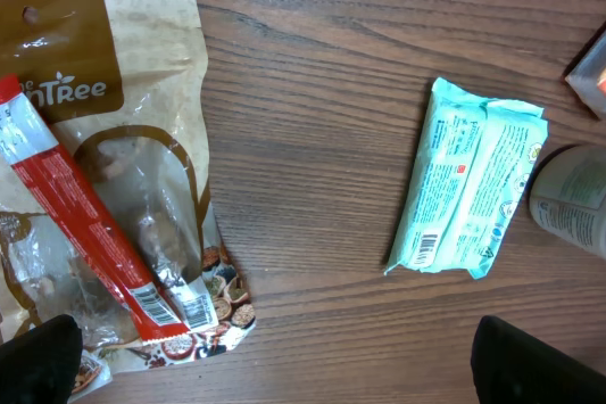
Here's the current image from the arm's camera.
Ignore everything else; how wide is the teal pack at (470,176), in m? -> roughly 0.071 m
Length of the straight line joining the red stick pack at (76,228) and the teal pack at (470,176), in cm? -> roughly 22.8 cm
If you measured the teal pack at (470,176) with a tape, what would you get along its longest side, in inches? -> roughly 4.6 in
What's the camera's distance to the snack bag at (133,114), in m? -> roughly 0.180 m
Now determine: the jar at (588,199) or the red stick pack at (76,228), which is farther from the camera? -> the jar
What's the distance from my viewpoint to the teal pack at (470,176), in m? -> roughly 0.229 m
